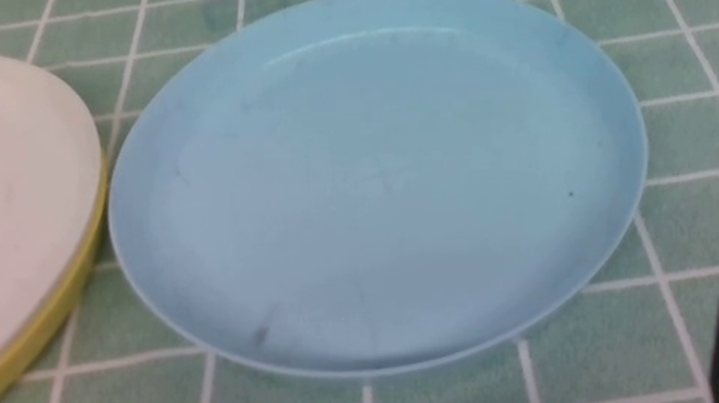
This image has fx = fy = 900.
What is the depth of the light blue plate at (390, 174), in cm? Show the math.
Real size ~ 18.9 cm
Edges: (111, 234), (643, 131)
Size in pixels = sqrt((643 - 111)**2 + (234 - 131)**2) = 542 px
Depth = focal length * real size / size in pixels = 900 * 18.9 / 542 = 31.4 cm
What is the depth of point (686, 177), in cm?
32.4
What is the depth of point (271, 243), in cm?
31.6
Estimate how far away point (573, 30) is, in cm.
36.4
